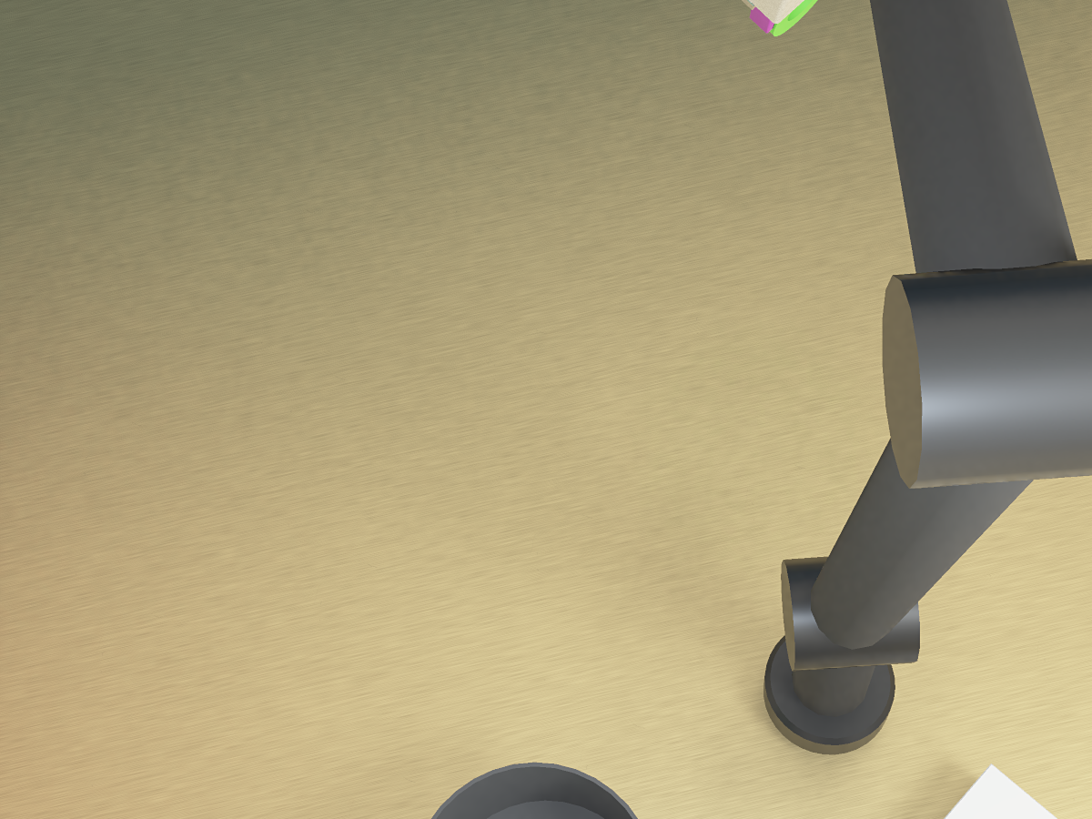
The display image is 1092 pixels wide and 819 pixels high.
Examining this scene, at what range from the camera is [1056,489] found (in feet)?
4.090

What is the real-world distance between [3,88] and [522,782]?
88.0 cm

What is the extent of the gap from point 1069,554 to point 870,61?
1.671 ft

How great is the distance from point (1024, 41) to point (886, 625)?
761 millimetres

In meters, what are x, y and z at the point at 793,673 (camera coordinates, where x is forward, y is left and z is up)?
(1.142, -0.182, -0.194)

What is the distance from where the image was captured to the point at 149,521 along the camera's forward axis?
130.0 centimetres

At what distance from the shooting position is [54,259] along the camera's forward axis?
4.690ft

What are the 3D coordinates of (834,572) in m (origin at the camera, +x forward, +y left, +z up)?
(0.854, -0.158, -0.090)

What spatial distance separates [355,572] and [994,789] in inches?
20.35

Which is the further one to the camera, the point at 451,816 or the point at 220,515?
the point at 220,515

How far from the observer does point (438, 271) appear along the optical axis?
138.9 centimetres

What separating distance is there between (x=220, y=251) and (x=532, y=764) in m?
0.589

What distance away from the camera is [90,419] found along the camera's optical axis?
4.427 ft

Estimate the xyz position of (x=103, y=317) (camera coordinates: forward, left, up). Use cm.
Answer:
(139.7, 39.7, 8.3)

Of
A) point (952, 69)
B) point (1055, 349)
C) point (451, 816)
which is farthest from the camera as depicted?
point (451, 816)

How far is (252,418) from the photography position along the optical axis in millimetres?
1337

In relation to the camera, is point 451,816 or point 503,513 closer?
point 451,816

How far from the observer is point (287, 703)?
121.8 cm

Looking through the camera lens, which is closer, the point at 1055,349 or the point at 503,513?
the point at 1055,349

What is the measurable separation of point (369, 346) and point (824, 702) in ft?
1.659

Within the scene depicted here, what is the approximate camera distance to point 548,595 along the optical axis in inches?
48.86

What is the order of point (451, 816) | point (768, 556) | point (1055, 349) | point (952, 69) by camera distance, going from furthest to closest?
point (768, 556)
point (451, 816)
point (952, 69)
point (1055, 349)

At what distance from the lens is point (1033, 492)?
1.247 metres
